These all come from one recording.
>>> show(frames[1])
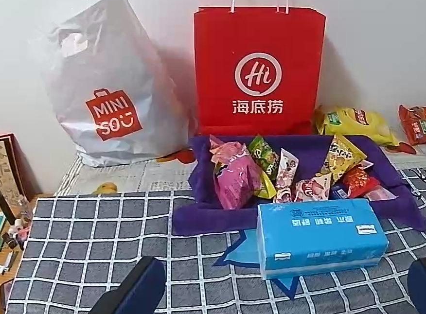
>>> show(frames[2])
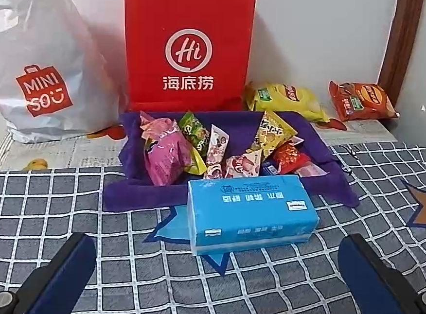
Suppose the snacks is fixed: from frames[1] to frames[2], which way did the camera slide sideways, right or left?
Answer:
right
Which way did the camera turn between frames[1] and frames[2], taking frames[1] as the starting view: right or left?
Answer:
right
